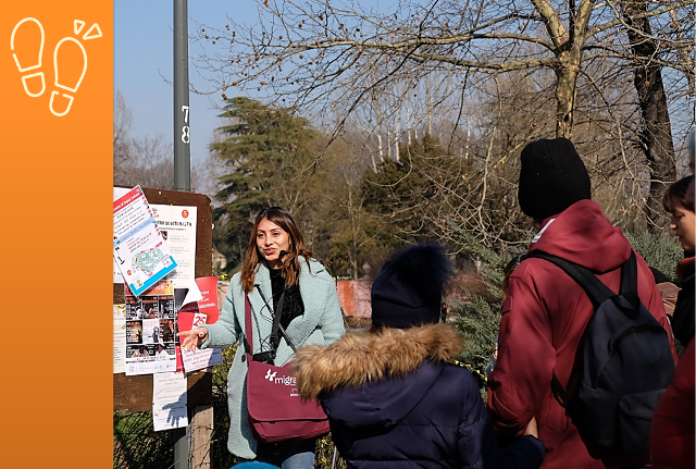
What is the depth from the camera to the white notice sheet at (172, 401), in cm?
395.3
